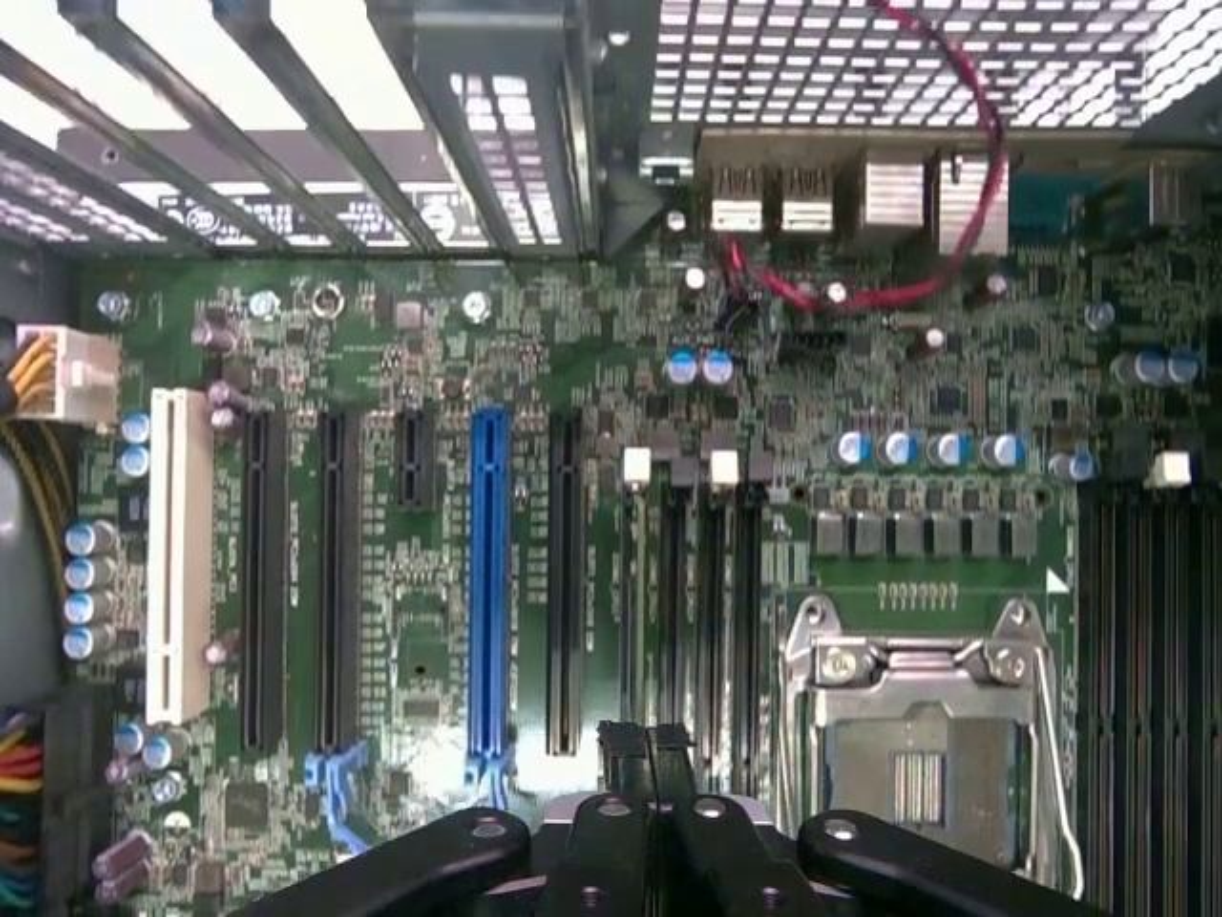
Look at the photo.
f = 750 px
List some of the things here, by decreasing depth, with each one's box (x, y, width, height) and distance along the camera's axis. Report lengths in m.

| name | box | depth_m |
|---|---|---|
| green computer motherboard | [84, 241, 1138, 672] | 0.205 |
| black expansion slot | [315, 411, 48, 340] | 0.204 |
| black memory slot | [657, 485, 30, 239] | 0.204 |
| black memory slot | [729, 485, 33, 310] | 0.203 |
| black expansion slot | [239, 411, 49, 342] | 0.203 |
| black memory slot | [695, 491, 32, 283] | 0.202 |
| black expansion slot | [1075, 481, 147, 436] | 0.202 |
| black expansion slot | [546, 409, 40, 346] | 0.200 |
| blue expansion slot | [468, 407, 44, 397] | 0.200 |
| silver blue capacitor | [120, 411, 31, 34] | 0.198 |
| black expansion slot | [393, 407, 44, 103] | 0.198 |
| silver blue capacitor | [118, 445, 33, 35] | 0.197 |
| silver blue capacitor | [63, 520, 53, 38] | 0.197 |
| silver blue capacitor | [63, 558, 53, 34] | 0.197 |
| silver blue capacitor | [664, 350, 35, 36] | 0.197 |
| silver blue capacitor | [1111, 350, 56, 36] | 0.197 |
| silver blue capacitor | [701, 350, 34, 38] | 0.197 |
| silver blue capacitor | [1167, 350, 34, 36] | 0.197 |
| silver blue capacitor | [61, 623, 55, 38] | 0.197 |
| white expansion slot | [145, 388, 69, 336] | 0.193 |

